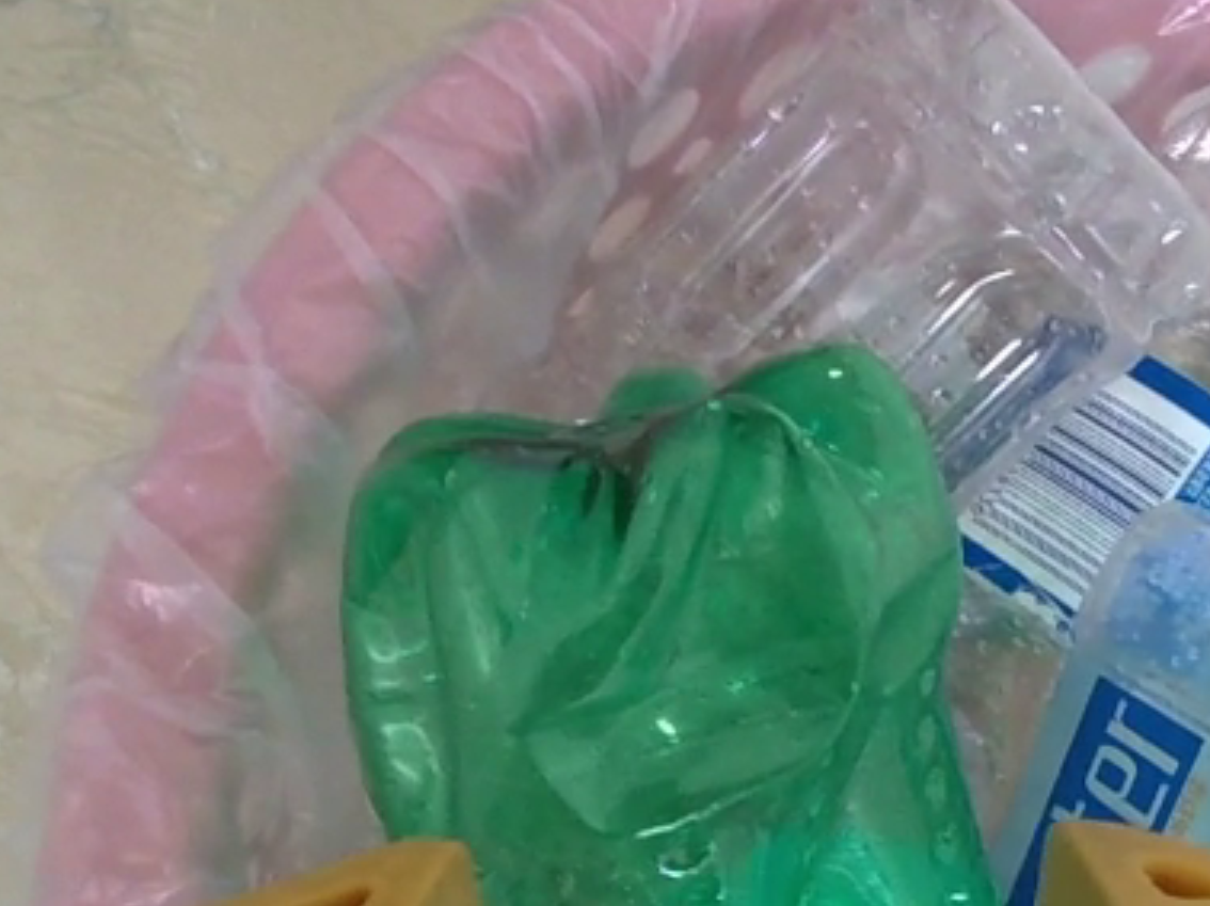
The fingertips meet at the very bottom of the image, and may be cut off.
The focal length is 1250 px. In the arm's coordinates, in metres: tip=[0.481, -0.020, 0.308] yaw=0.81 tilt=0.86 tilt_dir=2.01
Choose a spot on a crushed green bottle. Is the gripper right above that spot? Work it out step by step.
Crushed green bottle: pixel (657, 728)
Where the gripper would land: (673, 881)
Error right in the picture ~ -0.003 m
Error up in the picture ~ 0.012 m
Picture right, in the arm's axes = (cos(yaw), sin(yaw)) = (cos(0.81), sin(0.81)) = (0.689, 0.724)
Picture up, in the arm's axes = (-sin(yaw), cos(yaw)) = (-0.724, 0.689)
Move = error right * picture right + error up * picture up = -0.003 * (0.689, 0.724) + 0.012 * (-0.724, 0.689) = (-0.011, 0.006) m
New position = tip + move = (0.481, -0.020) + (-0.011, 0.006) = (0.470, -0.014) m
Distance to move = sqrt((-0.011)**2 + 0.006**2) = 0.013 m
Lined up (within 0.02 m)? 0.013 < 0.02, so yes
